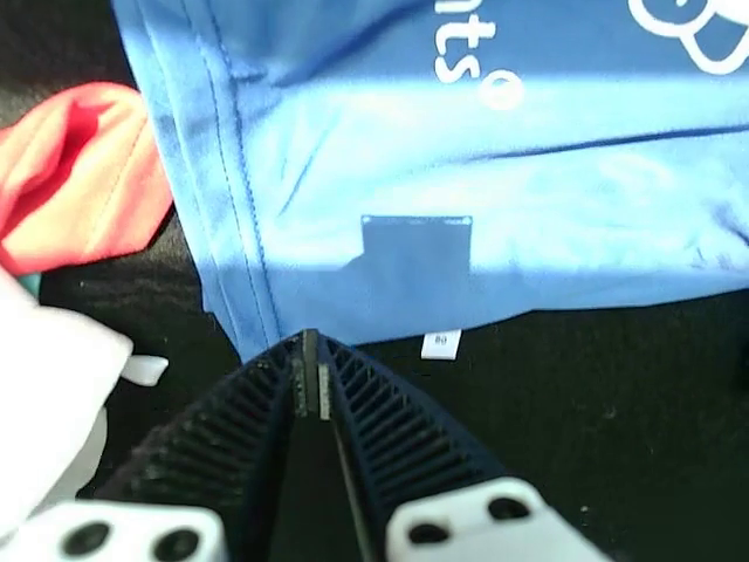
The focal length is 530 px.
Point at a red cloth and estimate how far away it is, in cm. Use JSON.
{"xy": [84, 187], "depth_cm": 17.1}
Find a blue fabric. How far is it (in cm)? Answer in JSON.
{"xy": [393, 169], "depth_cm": 17.3}
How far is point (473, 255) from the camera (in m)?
0.187
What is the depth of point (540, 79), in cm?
16.3
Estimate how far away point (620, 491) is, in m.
0.235
